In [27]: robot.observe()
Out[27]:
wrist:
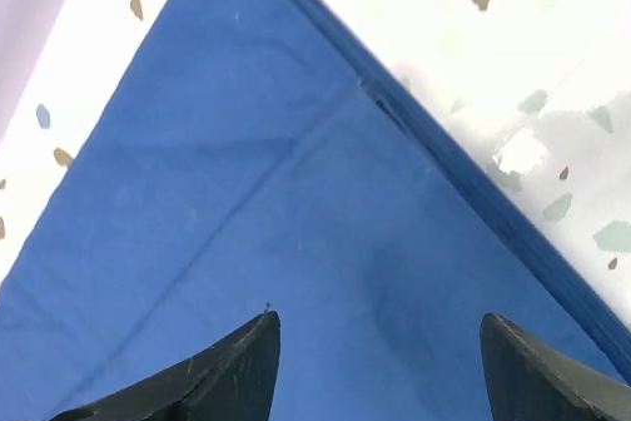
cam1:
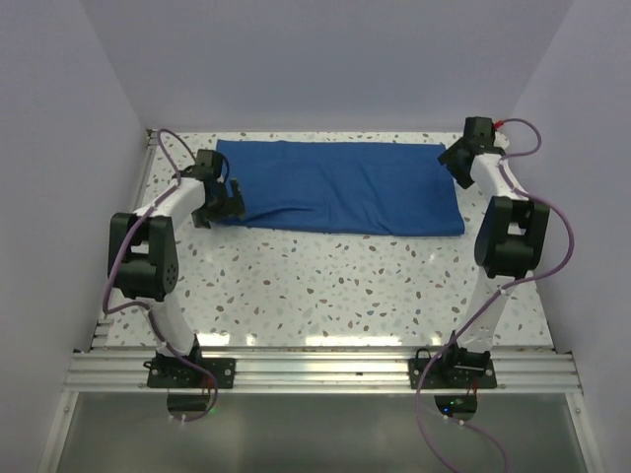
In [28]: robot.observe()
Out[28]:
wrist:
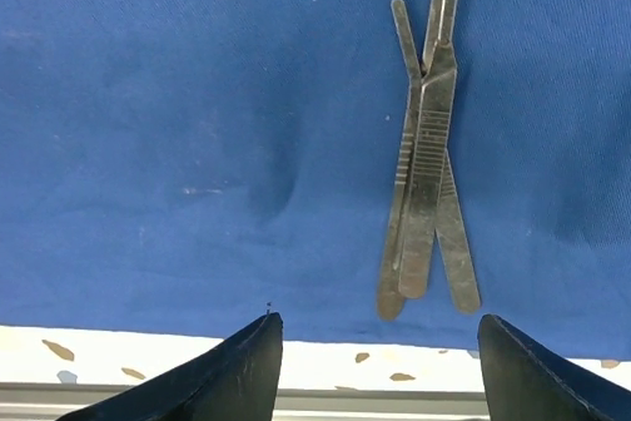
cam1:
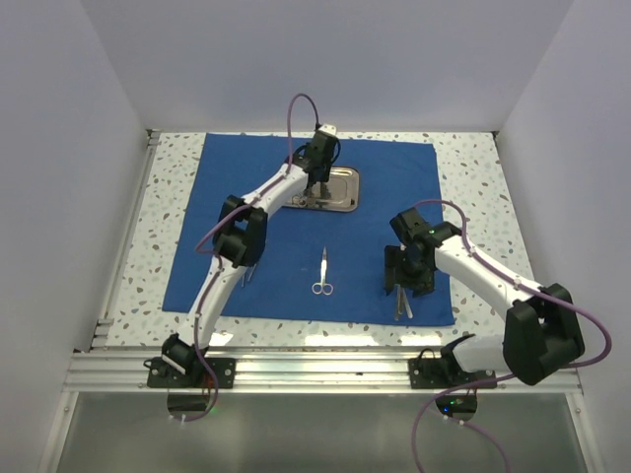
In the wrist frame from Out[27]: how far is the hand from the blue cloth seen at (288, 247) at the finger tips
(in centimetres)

Approximately 11.1 centimetres

